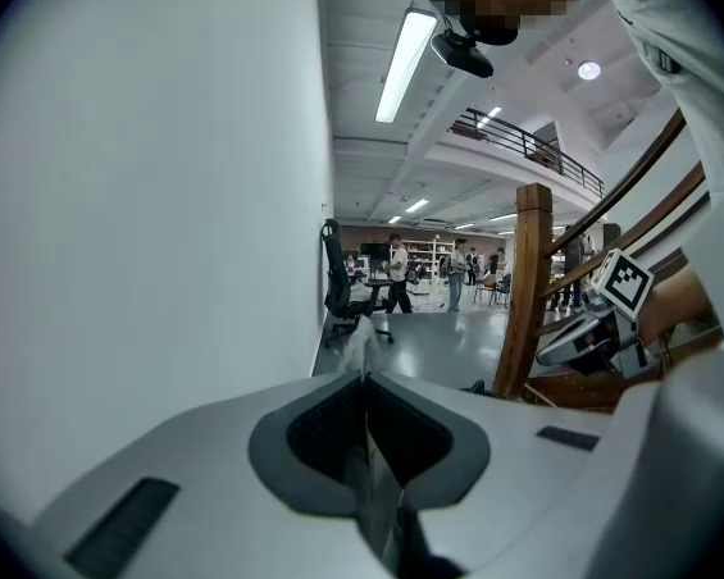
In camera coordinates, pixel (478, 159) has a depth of 2.48 metres.
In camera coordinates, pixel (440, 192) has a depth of 3.89 metres.
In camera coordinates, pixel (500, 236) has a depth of 4.97 metres.
